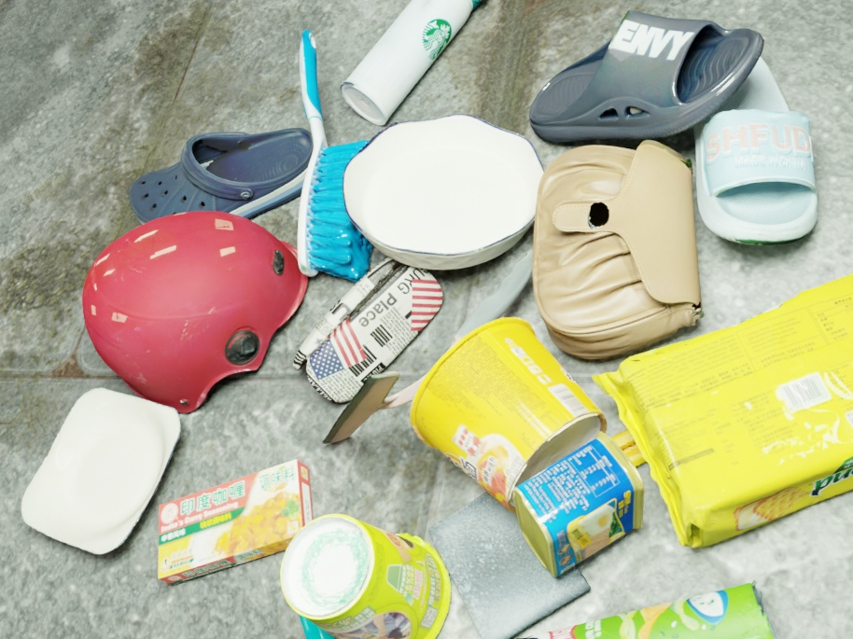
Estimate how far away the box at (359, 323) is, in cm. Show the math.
Edge pixels: (429, 272), (316, 391)
Real span ≈ 16.6 cm
Span in pixels = √((429 − 316)² + (391 − 272)²) = 164 px
Focal length ≈ 860 px
Distance = focal length × real span ÷ span in pixels = 860 × 16.6 ÷ 164 = 87.0 cm
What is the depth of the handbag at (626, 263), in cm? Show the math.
Edge pixels: (615, 146), (615, 357)
Real span ≈ 19.0 cm
Span in pixels = 357 − 146 = 211 px
Distance = focal length × real span ÷ span in pixels = 860 × 19.0 ÷ 211 = 77.4 cm
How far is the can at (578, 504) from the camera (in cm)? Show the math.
Edge pixels: (525, 539), (636, 469)
Real span ≈ 10.1 cm
Span in pixels = √((636 − 525)² + (539 − 469)²) = 131 px
Distance = focal length × real span ÷ span in pixels = 860 × 10.1 ÷ 131 = 66.3 cm
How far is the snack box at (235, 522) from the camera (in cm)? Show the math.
Edge pixels: (157, 549), (311, 497)
Real span ≈ 15.5 cm
Span in pixels = √((311 − 157)² + (549 − 497)²) = 163 px
Distance = focal length × real span ÷ span in pixels = 860 × 15.5 ÷ 163 = 81.8 cm
